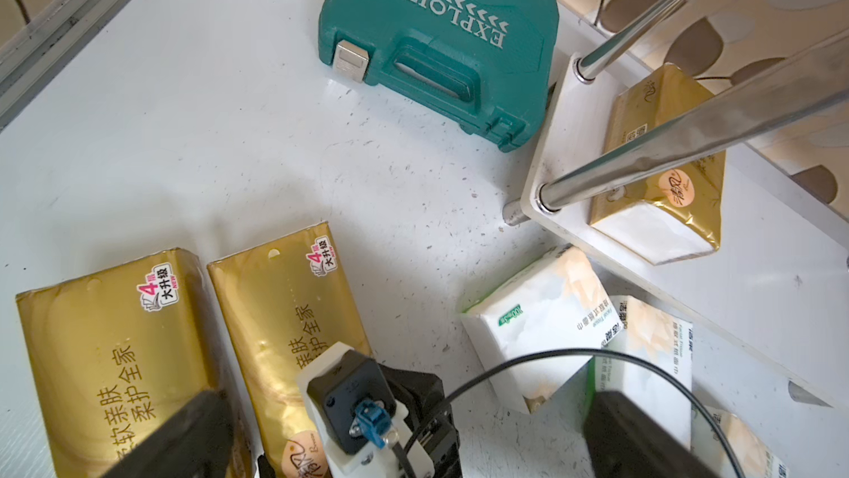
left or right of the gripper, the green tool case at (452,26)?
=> right
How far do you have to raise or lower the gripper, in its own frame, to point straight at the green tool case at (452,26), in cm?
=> 6cm up
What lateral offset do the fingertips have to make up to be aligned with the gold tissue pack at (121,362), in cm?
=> 17cm left
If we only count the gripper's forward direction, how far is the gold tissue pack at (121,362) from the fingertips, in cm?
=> 9cm
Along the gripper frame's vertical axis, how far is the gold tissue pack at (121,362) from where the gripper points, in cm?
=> 9cm down
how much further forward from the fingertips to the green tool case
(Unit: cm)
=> 36cm
